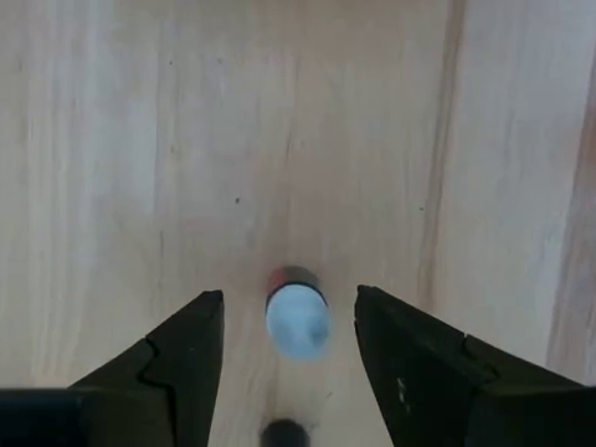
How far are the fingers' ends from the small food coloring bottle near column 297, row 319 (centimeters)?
0.7 cm.
